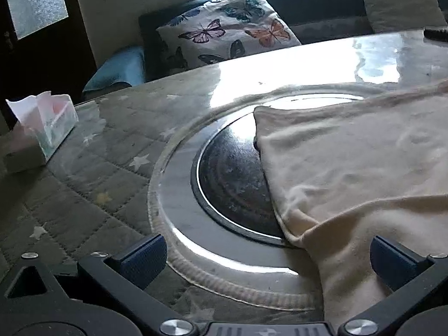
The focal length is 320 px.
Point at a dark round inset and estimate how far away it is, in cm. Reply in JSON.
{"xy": [231, 178], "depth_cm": 27.7}
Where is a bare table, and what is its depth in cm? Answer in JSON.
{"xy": [67, 184], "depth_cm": 29.6}
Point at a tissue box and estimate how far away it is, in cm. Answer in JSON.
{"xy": [41, 133], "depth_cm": 32.8}
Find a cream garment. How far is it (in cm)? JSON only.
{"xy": [408, 159], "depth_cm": 26.0}
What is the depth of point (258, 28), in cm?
147.9
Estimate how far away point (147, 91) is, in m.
0.501
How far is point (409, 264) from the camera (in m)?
0.102
